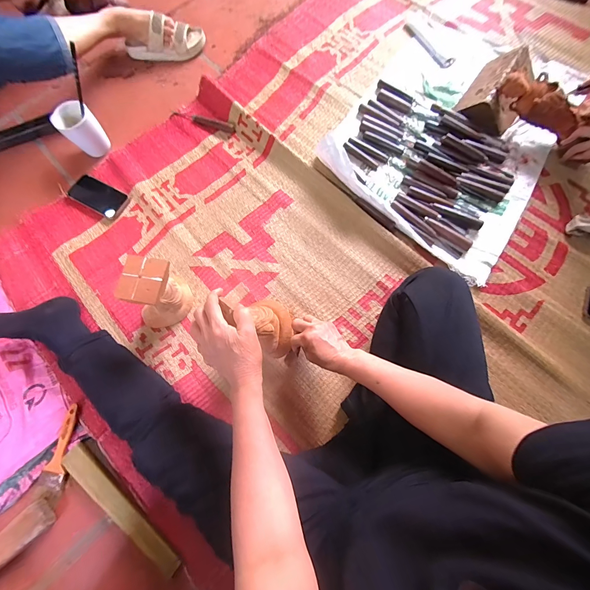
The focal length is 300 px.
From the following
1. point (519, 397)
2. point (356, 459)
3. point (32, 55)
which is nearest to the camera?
point (356, 459)

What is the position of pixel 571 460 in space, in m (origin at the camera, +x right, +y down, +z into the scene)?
(0.207, 0.124, 0.222)

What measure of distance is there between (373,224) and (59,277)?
713mm

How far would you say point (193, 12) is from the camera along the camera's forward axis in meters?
0.887

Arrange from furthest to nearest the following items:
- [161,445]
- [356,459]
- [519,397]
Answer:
1. [519,397]
2. [356,459]
3. [161,445]

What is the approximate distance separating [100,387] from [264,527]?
1.230ft

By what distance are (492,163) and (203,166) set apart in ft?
2.254

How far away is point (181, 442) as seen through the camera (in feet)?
1.469

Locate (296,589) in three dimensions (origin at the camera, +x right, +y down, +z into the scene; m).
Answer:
(0.001, 0.277, 0.278)

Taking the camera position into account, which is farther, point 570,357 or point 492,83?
point 492,83

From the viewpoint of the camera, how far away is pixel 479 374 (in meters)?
0.473

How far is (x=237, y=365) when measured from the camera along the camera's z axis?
395mm

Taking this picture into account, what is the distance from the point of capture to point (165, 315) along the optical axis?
59.2 cm

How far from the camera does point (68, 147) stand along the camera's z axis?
2.562ft

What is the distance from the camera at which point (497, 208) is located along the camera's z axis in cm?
66.6

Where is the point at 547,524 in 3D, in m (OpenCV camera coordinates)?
(0.158, 0.144, 0.186)

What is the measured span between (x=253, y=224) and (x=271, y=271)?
12.7 centimetres

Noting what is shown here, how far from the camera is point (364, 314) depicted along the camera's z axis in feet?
2.046

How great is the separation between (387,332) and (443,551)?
1.077ft

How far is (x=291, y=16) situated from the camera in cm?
85.6

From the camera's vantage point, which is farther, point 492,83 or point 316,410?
point 492,83

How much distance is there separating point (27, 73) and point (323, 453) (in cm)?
99.8
